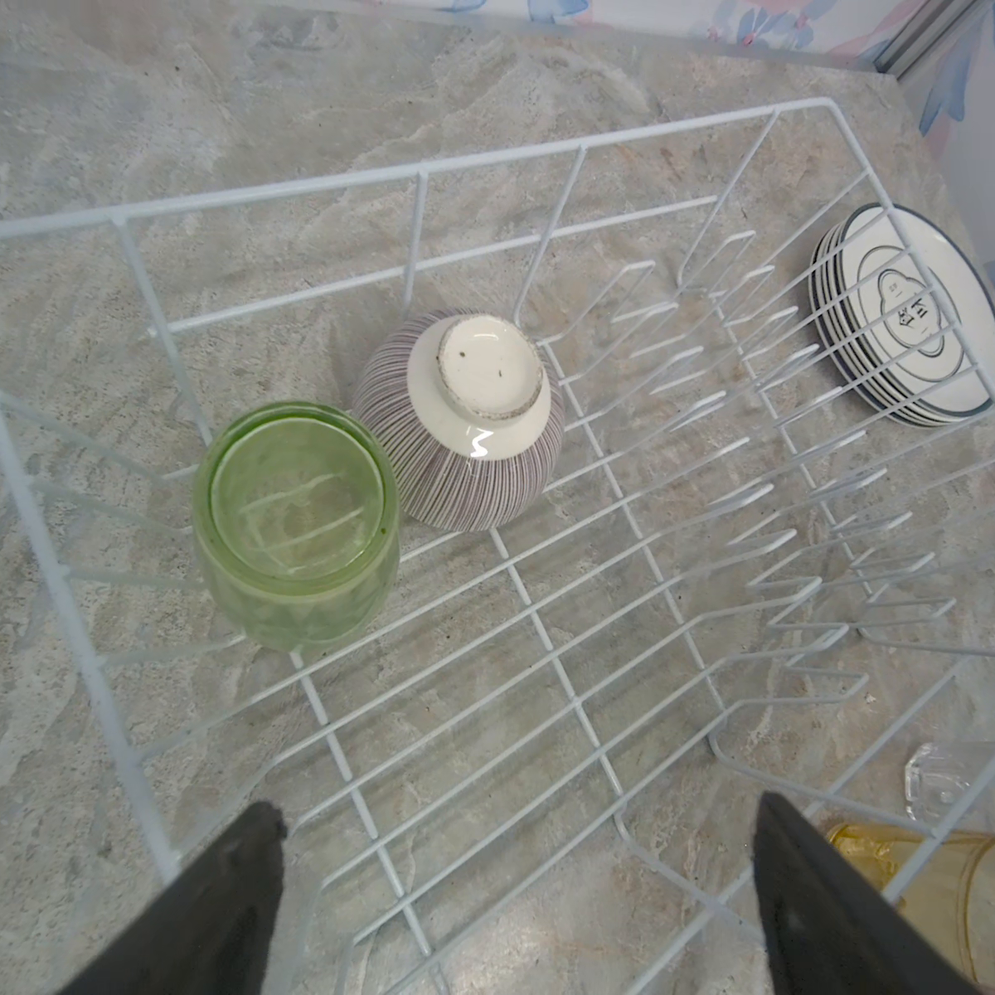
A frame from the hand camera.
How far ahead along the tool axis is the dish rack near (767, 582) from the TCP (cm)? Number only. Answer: 25.4
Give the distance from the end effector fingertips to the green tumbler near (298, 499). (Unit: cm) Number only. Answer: 12.2
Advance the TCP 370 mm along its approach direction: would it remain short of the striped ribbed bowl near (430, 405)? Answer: no
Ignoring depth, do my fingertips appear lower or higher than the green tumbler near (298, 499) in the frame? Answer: lower
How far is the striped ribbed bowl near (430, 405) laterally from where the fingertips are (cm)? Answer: left: 3.2
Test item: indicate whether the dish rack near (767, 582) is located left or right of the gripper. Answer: right
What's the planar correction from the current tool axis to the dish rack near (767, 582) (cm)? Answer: right: 17.9 and down: 12.3
